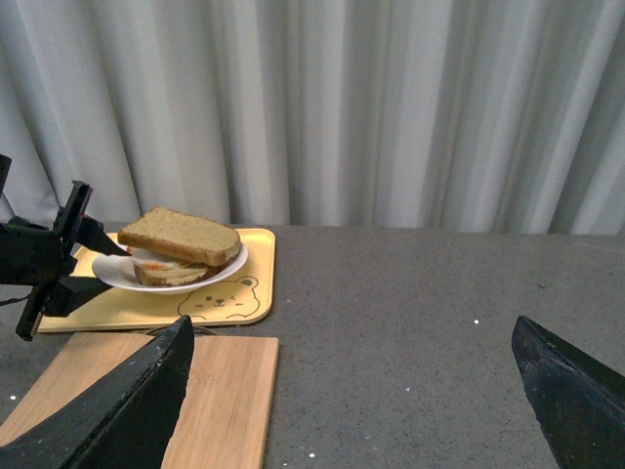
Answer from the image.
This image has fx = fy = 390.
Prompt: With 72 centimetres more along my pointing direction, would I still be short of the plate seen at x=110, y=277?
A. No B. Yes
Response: A

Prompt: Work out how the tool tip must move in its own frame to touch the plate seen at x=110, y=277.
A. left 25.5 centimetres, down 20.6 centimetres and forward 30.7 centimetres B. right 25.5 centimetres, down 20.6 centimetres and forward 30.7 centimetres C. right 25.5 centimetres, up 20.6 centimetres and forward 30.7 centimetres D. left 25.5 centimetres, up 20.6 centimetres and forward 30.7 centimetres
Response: A

